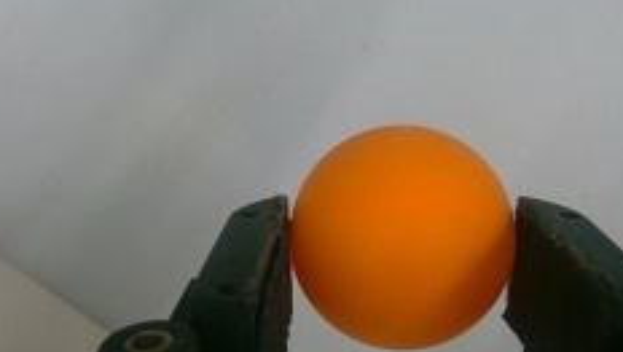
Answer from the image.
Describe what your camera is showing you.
An orange ball sits between the two dark jaws of my gripper, touching both of them. Behind it is a plain, pale grey surface, with a beige area in the lower left corner.
Based on this photo, what's the distance between point <613, 60> and the orange ball at pixel <401, 237>? Tell me briefly.
Approximately 24.7 centimetres.
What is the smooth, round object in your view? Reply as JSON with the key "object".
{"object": "ball"}
Is it the case that point <146, 98> lies farther from the camera than the orange ball at pixel <401, 237>?
yes
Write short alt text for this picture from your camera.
An orange ball held between two dark gripper jaws against a plain grey background.
Could you estimate how far point <613, 60> is from the camera? Tell me briefly.
It's roughly 27.6 centimetres from the lens.
Tell me the distance from the camera to point <484, 208>. Tell me briefly.
8.4 centimetres or so.
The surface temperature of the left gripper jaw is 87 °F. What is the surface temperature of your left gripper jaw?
The surface temperature of my left gripper jaw is 87 °F.
